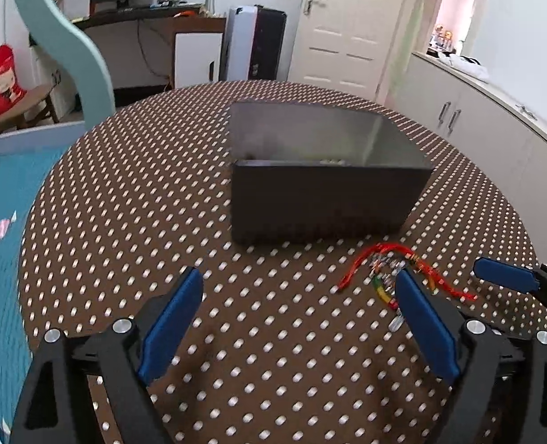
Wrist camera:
> From where the camera is, is the surface at (415,55) the more distant one compared to the surface at (324,11)?
a) Yes b) No
b
> The surface at (332,1) — depth?
a) 3.0 meters b) 5.8 meters c) 1.5 meters
c
> Which one is closer up, the surface at (178,70) or the surface at (330,26)?
a) the surface at (178,70) b) the surface at (330,26)
a
> Which one is closer to the lens, the surface at (144,163) or the surface at (255,257), in this image?
a) the surface at (144,163) b) the surface at (255,257)
b
> The surface at (144,163) and the surface at (178,70): distance?
a) 1.4 meters b) 2.6 meters
a
